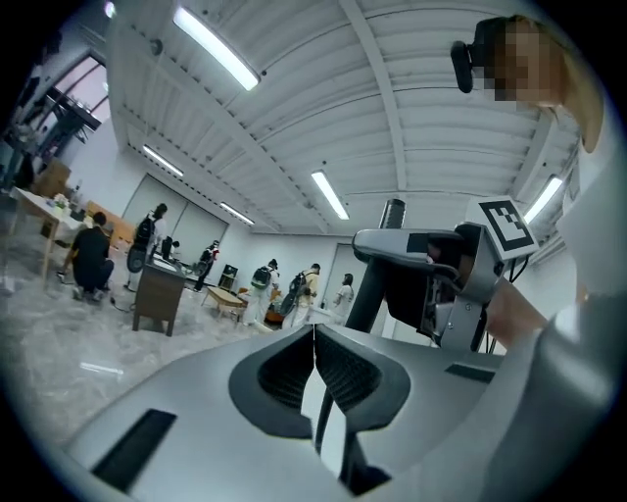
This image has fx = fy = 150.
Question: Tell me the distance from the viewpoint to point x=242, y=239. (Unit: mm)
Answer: Roughly 5033 mm.

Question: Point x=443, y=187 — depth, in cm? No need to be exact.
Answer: Roughly 166 cm.

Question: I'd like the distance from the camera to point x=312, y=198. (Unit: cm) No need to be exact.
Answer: Roughly 305 cm.

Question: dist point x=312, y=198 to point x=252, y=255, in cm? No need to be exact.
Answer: Roughly 340 cm.

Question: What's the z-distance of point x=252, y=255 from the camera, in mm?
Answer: Roughly 5279 mm.

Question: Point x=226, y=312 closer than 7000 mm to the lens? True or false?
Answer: True.

